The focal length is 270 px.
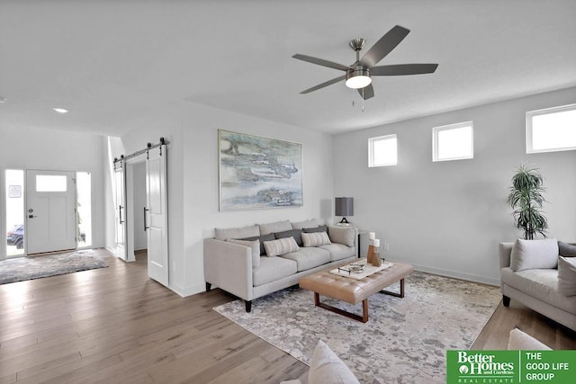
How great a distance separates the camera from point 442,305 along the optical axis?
335cm

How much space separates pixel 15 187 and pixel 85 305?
471 cm

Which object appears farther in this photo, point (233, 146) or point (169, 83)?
point (233, 146)

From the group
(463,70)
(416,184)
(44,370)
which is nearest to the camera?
(44,370)

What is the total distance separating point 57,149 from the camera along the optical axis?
21.8ft

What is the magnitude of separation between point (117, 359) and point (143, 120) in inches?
144

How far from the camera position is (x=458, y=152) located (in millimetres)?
4500

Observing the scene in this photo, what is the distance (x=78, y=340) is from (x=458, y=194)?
5325 mm

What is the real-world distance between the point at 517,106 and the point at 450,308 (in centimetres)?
303

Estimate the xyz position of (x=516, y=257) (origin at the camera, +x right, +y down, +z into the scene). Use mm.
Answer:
(2605, 750, 3105)

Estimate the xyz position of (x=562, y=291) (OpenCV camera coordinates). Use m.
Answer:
(2.53, 0.92, 2.51)

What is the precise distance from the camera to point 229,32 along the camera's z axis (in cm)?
218

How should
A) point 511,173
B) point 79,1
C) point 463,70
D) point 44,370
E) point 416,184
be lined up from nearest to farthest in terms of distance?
point 79,1
point 44,370
point 463,70
point 511,173
point 416,184

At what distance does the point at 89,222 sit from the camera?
23.5 feet

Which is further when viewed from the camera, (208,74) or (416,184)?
(416,184)

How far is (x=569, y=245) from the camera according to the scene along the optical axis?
308cm

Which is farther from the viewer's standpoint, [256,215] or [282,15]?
[256,215]

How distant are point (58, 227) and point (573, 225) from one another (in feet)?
32.3

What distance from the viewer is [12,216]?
20.0 ft

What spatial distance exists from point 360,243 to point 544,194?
9.28ft

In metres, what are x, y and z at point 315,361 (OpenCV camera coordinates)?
(0.09, 0.57, 0.92)

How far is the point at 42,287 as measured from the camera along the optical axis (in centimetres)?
421

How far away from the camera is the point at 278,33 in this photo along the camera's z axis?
7.23 ft
